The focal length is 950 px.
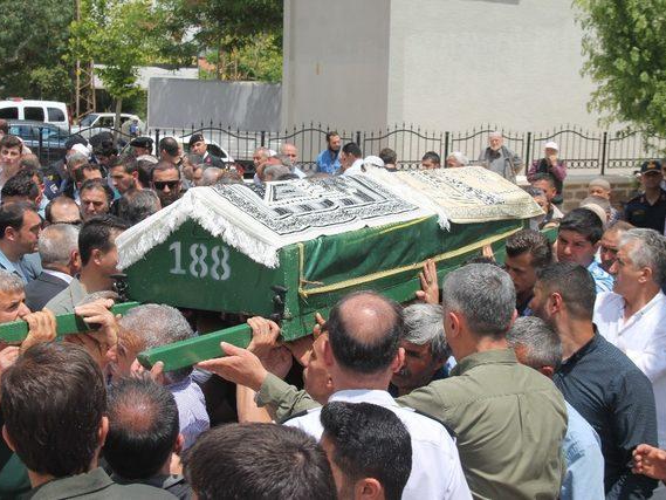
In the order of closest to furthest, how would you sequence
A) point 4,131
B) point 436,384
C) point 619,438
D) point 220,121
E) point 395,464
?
point 395,464, point 436,384, point 619,438, point 4,131, point 220,121

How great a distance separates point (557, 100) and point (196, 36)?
11.5 m

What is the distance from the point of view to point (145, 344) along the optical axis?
366cm

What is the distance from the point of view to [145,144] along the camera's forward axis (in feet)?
34.8

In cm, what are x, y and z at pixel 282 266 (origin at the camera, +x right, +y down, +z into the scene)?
(-21, 7, 388)

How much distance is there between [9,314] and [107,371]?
483 mm

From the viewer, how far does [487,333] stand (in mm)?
3323

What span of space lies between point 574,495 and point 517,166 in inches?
388

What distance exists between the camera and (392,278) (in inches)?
184

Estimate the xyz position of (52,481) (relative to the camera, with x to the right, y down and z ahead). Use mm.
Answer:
(-725, 598, 2441)

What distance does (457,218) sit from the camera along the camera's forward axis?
16.8 feet

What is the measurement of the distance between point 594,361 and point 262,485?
2.25m

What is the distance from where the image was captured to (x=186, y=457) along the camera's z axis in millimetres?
2264

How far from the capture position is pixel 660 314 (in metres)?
4.69

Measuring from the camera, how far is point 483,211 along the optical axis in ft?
17.9

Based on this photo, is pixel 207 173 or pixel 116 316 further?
pixel 207 173

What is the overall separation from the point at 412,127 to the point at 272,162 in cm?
808

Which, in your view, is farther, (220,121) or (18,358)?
(220,121)

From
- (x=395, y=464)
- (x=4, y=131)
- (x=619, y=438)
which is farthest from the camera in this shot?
(x=4, y=131)

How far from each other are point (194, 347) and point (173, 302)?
78 centimetres

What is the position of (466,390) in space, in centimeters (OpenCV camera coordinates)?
(44, 46, 311)

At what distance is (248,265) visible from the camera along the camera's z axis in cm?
393

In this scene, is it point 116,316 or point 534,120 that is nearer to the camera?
point 116,316
